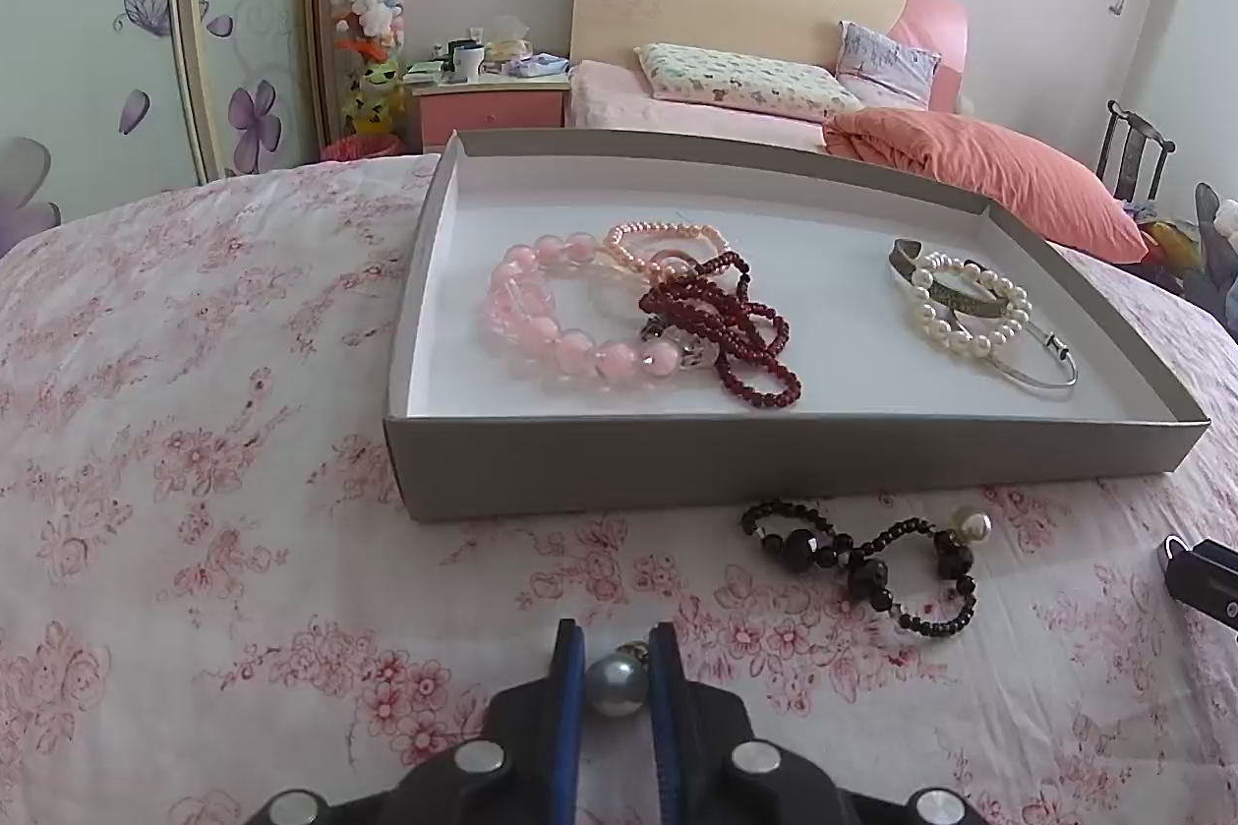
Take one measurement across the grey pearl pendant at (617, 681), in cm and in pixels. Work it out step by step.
True span ≈ 1.4 cm
Endpoints: (617, 649), (617, 717)
Span in the image = 717 − 649 = 68 px
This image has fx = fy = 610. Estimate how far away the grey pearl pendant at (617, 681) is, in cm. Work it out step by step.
Distance = focal length × true span ÷ span in the image = 610 × 1.4 ÷ 68 = 12.6 cm
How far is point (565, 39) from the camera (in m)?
1.608
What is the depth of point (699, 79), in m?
1.384
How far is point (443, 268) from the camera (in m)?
0.218
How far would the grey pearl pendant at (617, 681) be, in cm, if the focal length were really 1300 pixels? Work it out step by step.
Distance = focal length × true span ÷ span in the image = 1300 × 1.4 ÷ 68 = 26.8 cm
